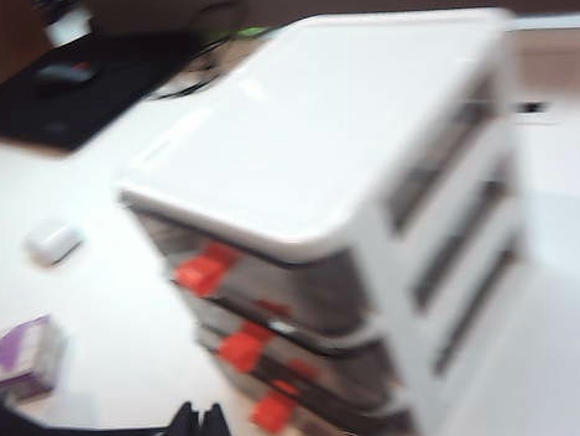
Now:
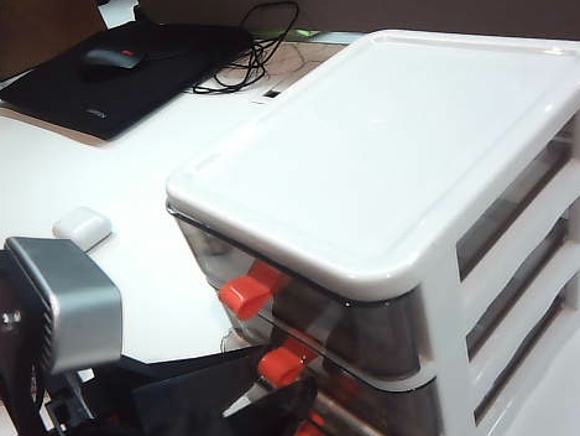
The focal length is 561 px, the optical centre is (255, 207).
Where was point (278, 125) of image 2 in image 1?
[220, 114]
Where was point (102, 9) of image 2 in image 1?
[54, 26]
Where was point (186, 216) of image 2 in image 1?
[139, 207]
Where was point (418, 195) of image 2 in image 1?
[348, 161]
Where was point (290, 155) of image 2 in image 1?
[231, 140]
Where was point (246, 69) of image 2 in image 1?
[201, 71]
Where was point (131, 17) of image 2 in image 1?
[87, 31]
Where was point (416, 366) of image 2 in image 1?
[363, 320]
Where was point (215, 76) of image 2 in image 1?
[172, 80]
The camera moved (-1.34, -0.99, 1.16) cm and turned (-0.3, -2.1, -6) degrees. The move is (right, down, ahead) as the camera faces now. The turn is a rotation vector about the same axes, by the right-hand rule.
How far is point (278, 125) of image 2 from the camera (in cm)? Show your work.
In image 1: (220, 114)
Lens distortion: small
Without the rotation = (220, 114) rotated by (0.3, 2.1, 6) degrees = (251, 109)
Shift in x = 251 − 278 = -27 px
Pixels from centre = 251 − 255 = -4 px
Depth = (focal length × move right − pixels from centre × move ahead) ÷ shift = (561 × (-1.34) − (-4) × 1.16) ÷ (-27) = (-751.74 − (-4.64)) ÷ (-27) = -747.1 ÷ (-27) = 27.7 cm
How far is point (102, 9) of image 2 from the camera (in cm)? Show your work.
In image 1: (54, 26)
Lens distortion: small
Without the rotation = (54, 26) rotated by (0.3, 2.1, 6) degrees = (96, 6)
Shift in x = 96 − 102 = -6 px, too small to triangulate
Estimated depth ≈ 126.1 cm
